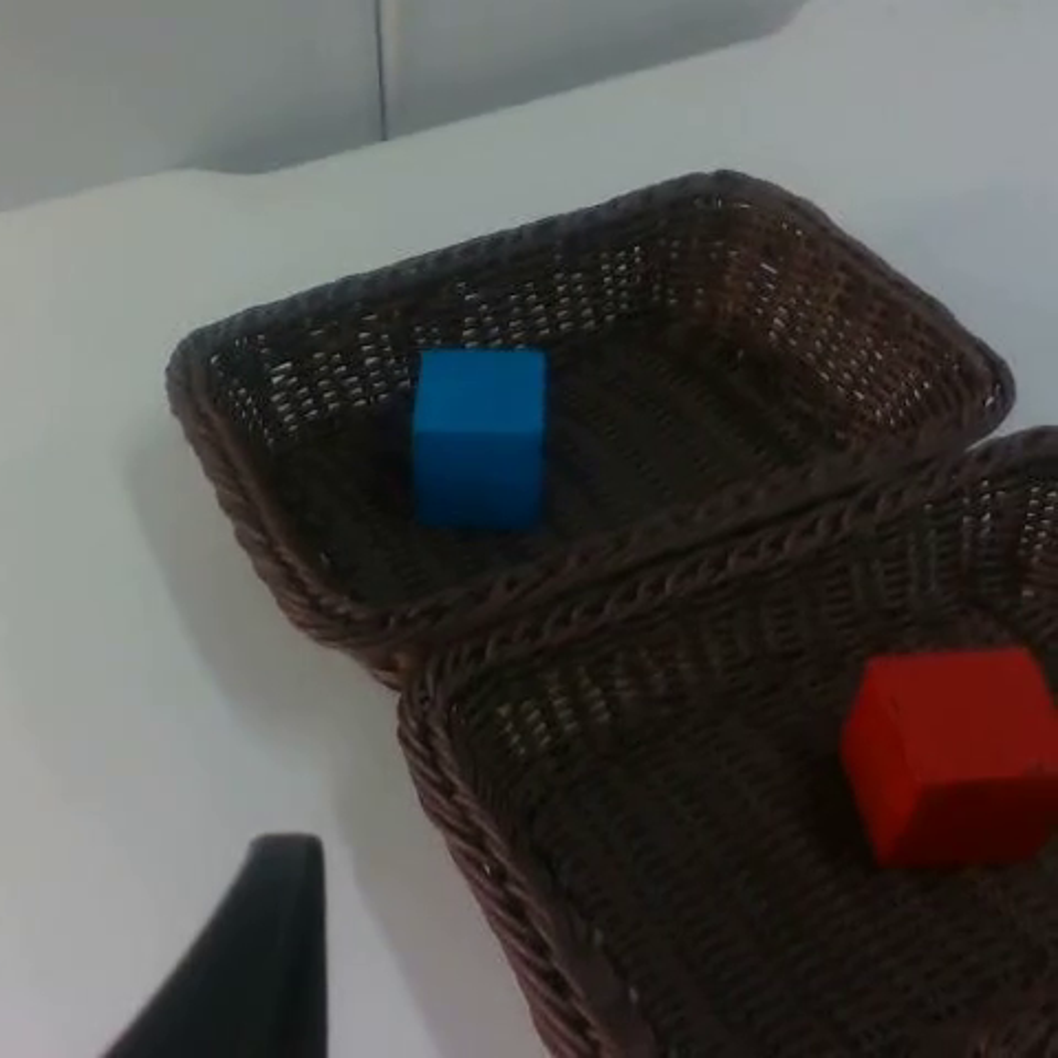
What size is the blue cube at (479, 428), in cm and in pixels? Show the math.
Physical span ≈ 6.9 cm
Edge pixels: (479, 351), (479, 527)
Apparent span = 527 − 351 = 176 px
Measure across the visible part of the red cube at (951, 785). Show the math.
Physical span ≈ 6.7 cm
Edge pixels: (944, 652), (956, 865)
Apparent span = √((956 − 944)² + (865 − 652)²) = 213 px
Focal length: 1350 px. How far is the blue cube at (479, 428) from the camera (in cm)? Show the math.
Depth = focal length × physical span / apparent span = 1350 × 6.9 / 176 = 52.9 cm
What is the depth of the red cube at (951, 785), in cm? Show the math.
Depth = focal length × physical span / apparent span = 1350 × 6.7 / 213 = 42.5 cm
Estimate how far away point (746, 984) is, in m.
0.412
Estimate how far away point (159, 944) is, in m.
0.441
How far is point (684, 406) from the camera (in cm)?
58.4
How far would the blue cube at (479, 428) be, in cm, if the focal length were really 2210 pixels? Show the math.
Depth = focal length × physical span / apparent span = 2210 × 6.9 / 176 = 86.6 cm
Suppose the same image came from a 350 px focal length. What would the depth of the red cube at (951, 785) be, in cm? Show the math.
Depth = focal length × physical span / apparent span = 350 × 6.7 / 213 = 11.0 cm
